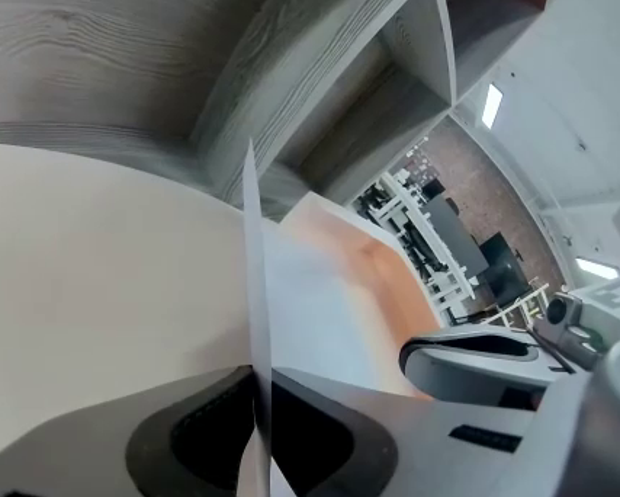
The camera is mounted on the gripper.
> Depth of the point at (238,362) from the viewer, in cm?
12.4
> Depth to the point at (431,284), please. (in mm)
3493
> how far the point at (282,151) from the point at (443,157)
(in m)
4.675
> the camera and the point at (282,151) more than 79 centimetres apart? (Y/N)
N
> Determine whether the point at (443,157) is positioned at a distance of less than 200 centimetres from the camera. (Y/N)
N
